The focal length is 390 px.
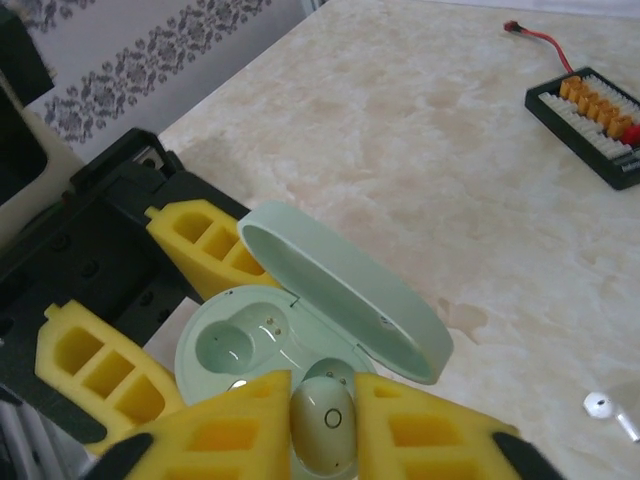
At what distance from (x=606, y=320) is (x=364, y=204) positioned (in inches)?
8.72

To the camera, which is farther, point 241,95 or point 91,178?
point 241,95

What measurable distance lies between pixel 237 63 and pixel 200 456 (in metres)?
0.742

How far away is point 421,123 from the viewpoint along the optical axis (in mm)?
446

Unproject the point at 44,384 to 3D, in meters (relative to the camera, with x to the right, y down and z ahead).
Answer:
(-0.072, 0.037, 0.102)

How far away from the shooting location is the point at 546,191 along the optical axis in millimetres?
348

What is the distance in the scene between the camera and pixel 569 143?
363mm

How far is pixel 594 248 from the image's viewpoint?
30.5cm

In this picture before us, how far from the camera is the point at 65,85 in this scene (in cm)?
53.3

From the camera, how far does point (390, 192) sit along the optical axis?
0.398 m

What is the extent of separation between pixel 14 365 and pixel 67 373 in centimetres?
1.5

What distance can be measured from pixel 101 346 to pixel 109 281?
0.038m

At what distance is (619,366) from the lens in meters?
0.254

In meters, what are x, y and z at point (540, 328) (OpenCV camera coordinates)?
(0.159, 0.061, 0.282)

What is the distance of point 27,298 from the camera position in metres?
0.116

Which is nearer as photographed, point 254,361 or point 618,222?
point 254,361

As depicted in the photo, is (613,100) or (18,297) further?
(613,100)
